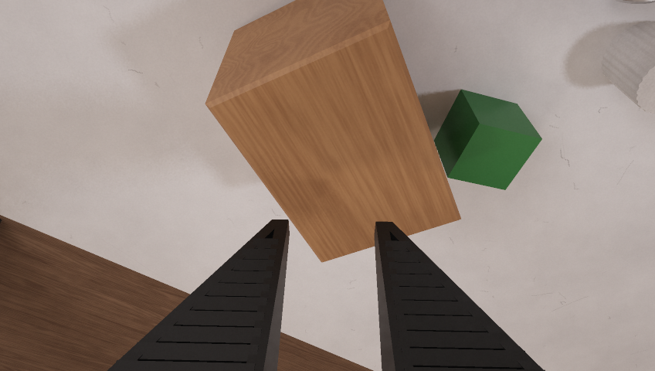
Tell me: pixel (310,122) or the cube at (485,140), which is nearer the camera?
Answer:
pixel (310,122)
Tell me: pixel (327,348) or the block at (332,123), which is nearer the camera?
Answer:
the block at (332,123)
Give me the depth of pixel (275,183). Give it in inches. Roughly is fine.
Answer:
approx. 5 inches
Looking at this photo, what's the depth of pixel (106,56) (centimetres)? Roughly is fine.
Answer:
approx. 17 centimetres
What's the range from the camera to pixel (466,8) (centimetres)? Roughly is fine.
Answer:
approx. 16 centimetres
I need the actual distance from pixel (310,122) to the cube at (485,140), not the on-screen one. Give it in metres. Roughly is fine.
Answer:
approx. 0.08 metres
